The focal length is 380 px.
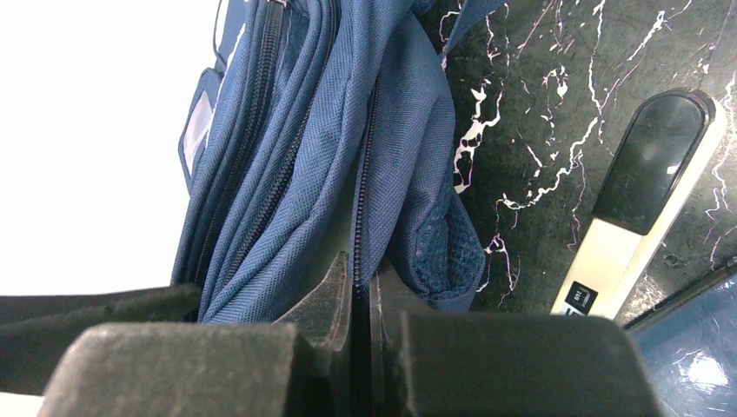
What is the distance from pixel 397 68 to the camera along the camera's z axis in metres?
0.149

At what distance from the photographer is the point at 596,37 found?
22.7 cm

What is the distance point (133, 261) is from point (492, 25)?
1.786 ft

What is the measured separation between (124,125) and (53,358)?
0.423 m

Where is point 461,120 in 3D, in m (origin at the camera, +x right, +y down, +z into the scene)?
(0.071, -0.071, 0.289)

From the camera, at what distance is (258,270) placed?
5.36 inches

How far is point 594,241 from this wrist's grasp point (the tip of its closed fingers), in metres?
0.131

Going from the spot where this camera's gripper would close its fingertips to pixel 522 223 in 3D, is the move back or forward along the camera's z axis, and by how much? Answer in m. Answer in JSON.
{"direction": "forward", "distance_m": 0.113}

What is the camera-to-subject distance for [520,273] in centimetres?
26.6

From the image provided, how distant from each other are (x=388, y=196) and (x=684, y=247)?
18.4 cm

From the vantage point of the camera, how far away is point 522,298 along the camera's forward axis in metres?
0.265

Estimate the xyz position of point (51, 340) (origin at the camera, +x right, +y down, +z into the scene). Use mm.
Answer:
(-119, 48, 140)

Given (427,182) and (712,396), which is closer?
(427,182)

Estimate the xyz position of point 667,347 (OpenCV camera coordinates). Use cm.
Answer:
(15.3, 7.0, 19.1)

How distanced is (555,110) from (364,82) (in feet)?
0.544

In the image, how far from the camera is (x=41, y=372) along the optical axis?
0.148m

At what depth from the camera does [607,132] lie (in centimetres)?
22.6

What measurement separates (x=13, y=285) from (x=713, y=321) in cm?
64.6

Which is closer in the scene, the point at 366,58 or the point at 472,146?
the point at 366,58

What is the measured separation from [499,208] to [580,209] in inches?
2.09

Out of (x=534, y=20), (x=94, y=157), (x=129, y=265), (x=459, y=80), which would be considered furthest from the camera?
(x=129, y=265)

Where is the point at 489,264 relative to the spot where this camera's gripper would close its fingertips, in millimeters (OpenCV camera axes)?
(97, 21, 130)

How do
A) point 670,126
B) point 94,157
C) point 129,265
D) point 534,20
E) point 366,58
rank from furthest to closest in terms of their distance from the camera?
1. point 129,265
2. point 94,157
3. point 534,20
4. point 670,126
5. point 366,58

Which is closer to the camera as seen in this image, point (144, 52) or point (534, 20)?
point (534, 20)

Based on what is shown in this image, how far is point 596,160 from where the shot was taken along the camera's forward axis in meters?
0.230

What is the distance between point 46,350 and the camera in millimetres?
142

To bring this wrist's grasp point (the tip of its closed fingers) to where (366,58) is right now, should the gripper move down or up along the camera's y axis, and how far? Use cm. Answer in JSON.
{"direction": "up", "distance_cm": 7.3}
